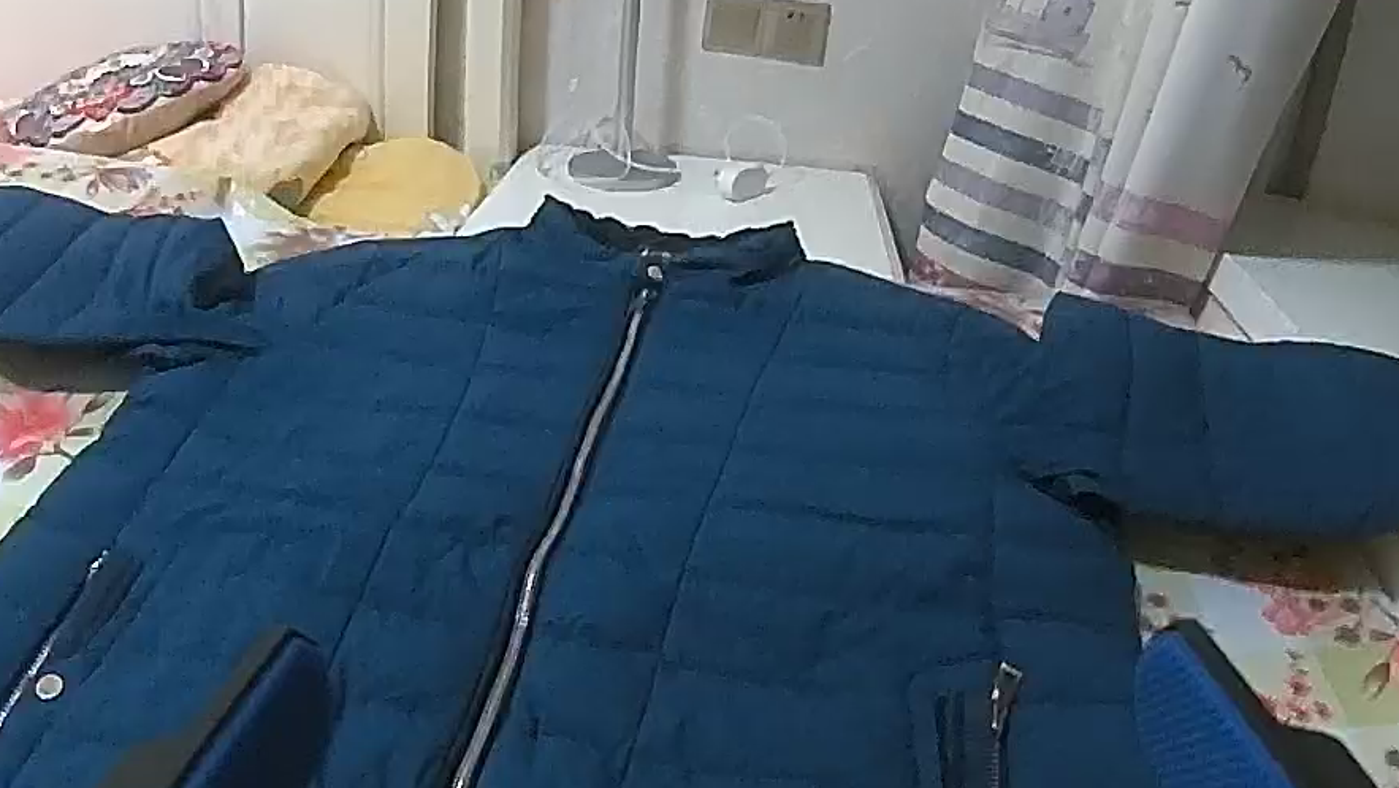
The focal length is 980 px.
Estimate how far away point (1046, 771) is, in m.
0.367
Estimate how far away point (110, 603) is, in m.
0.331
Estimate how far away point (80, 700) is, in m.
0.287
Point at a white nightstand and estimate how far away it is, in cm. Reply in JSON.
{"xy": [838, 216], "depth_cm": 132.4}
